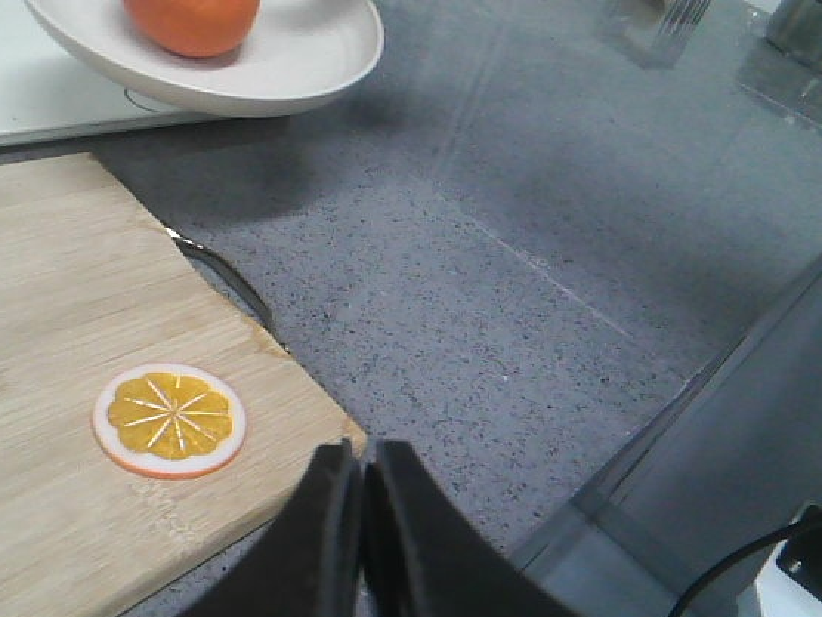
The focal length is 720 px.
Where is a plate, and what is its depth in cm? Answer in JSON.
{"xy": [306, 51], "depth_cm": 45.0}
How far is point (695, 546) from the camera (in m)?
1.202
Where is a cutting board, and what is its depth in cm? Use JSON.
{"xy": [37, 284], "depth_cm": 32.4}
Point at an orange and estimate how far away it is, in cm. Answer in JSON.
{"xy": [191, 28], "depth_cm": 39.9}
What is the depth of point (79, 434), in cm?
27.4
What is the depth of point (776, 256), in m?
0.592
